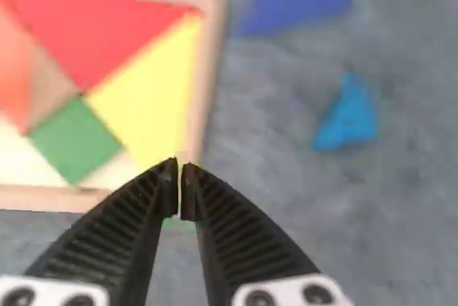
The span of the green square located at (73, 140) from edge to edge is 3.3 cm.
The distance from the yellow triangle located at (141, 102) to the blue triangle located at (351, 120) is 11.0 cm.
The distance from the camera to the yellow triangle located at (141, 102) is 18.1 cm.
